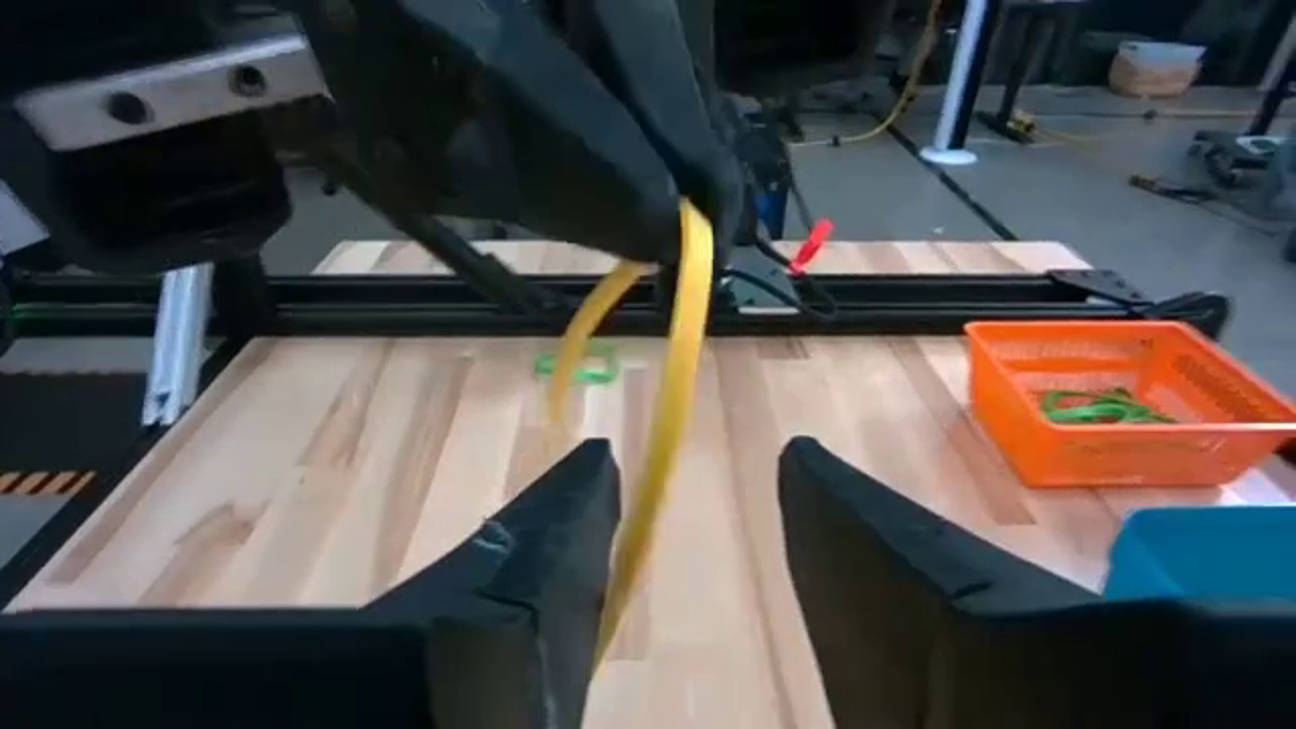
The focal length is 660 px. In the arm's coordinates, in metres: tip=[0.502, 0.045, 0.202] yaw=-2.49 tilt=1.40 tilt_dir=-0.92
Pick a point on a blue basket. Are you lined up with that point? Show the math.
Blue basket: pixel (1189, 549)
Going straight down, the gripper lands at: (707, 469)
Gap right in the image ≈ 0.243 m
Gap up in the image ≈ 0.133 m (as if seen from straight overhead; perspective puts the point's pixel below the landing spot)
Image right, in the arm's axes = (cos(yaw), sin(yaw)) = (cos(-2.49), sin(-2.49)) = (-0.795, -0.606)
Image up, in the arm's axes = (-sin(yaw), cos(yaw)) = (0.606, -0.795)
Move = gap right × image right + gap up × image up = 0.243 × (-0.795, -0.606) + 0.133 × (0.606, -0.795) = (-0.113, -0.253) m
New position = tip + move = (0.502, 0.045) + (-0.113, -0.253) = (0.389, -0.208) m
Distance to move = √((-0.113)² + (-0.253)²) = 0.277 m
Lined up (within 0.02 m)? 0.277 ≥ 0.02, so no
